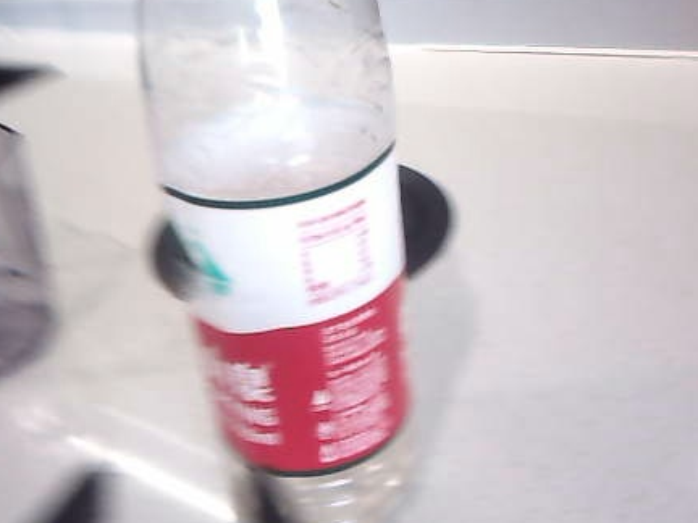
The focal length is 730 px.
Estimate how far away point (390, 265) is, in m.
0.19
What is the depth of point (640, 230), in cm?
35.9
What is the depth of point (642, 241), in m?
0.35
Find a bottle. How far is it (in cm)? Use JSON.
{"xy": [267, 71], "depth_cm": 16.1}
